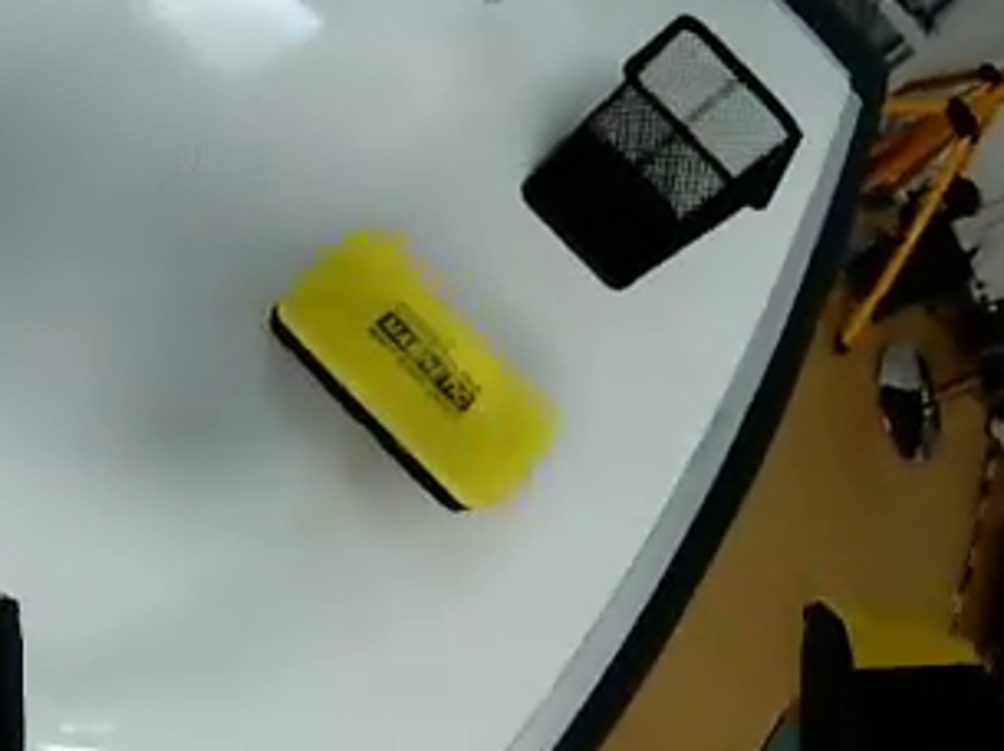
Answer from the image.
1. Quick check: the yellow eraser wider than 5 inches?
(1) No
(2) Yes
(1)
